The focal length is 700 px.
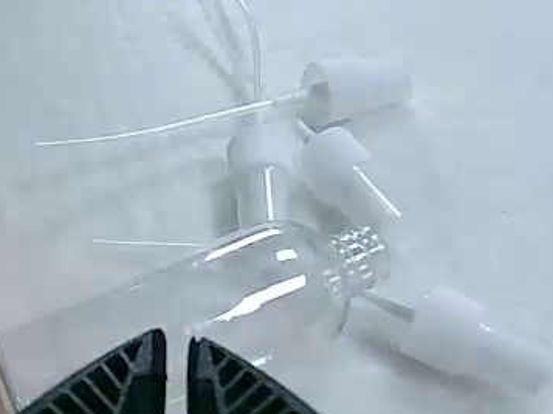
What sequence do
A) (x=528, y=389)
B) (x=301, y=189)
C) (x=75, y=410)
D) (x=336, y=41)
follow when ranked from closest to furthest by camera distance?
1. (x=75, y=410)
2. (x=528, y=389)
3. (x=301, y=189)
4. (x=336, y=41)

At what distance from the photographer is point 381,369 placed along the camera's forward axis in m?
0.216

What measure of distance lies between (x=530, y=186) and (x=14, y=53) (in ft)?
0.714

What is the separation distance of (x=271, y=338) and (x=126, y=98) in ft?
0.414

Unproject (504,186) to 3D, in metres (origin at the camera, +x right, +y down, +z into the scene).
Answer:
(0.084, -0.007, 0.272)

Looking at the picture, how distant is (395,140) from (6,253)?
0.153m

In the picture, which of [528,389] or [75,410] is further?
[528,389]

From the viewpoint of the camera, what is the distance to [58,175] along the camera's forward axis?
25.7cm

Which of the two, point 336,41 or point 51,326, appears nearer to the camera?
point 51,326

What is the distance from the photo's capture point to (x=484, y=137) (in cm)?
29.0

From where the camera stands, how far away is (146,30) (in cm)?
31.9

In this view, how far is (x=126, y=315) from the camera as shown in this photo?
22.0 centimetres

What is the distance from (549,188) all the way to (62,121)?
18.8cm

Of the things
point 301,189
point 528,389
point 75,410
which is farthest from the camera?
point 301,189

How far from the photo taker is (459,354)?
0.663 ft

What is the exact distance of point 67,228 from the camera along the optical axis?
24.1 centimetres

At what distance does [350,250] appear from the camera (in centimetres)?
23.7

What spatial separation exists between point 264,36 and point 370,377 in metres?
0.172

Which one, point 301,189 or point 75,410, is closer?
point 75,410

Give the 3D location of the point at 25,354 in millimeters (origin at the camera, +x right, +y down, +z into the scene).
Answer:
(-77, 45, 206)

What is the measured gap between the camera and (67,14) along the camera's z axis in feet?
1.057

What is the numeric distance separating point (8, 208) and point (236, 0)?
15.5cm

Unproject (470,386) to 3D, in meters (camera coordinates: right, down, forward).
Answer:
(0.058, 0.055, 0.215)
